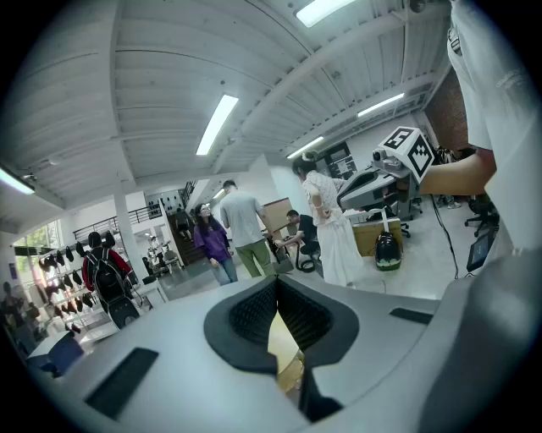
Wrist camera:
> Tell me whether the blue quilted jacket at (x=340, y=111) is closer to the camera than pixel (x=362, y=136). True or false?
Not found
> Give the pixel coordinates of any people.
(x=241, y=223)
